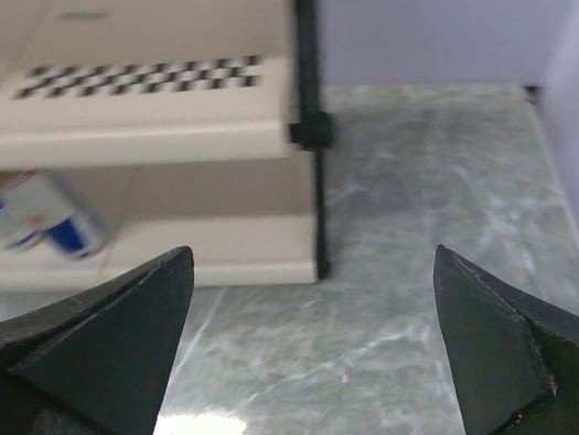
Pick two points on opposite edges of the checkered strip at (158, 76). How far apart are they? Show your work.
Physical size ~ 17.8 cm
Edge pixels: (26, 84), (257, 71)
Size in the image = sqrt((257 - 26)**2 + (84 - 71)**2) = 231 px
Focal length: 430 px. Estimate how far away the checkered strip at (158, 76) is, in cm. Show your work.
Depth = focal length * physical size / size in the image = 430 * 17.8 / 231 = 33.1 cm
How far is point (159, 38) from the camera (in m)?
0.350
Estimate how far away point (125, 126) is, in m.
0.292
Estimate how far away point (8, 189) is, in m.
0.369
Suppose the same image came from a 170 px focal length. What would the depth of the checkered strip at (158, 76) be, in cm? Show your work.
Depth = focal length * physical size / size in the image = 170 * 17.8 / 231 = 13.1 cm
